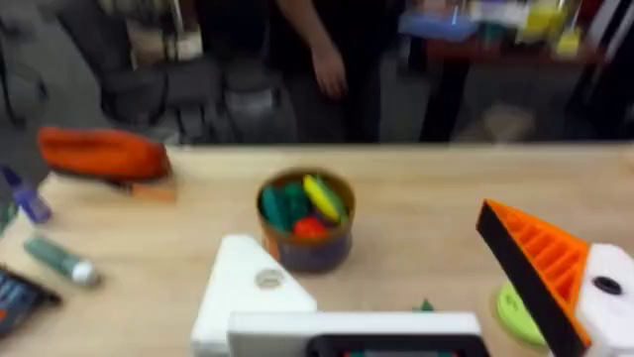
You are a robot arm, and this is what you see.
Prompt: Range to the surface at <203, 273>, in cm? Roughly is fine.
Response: 52 centimeters or so.

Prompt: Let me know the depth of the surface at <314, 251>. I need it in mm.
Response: It's about 474 millimeters away.

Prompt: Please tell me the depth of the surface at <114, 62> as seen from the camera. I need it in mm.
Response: Approximately 1585 millimeters.

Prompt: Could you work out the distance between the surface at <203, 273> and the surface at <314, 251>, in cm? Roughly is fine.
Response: About 17 centimeters apart.

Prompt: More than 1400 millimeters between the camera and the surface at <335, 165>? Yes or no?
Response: No.

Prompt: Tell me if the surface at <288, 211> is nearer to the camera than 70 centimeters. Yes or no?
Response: Yes.

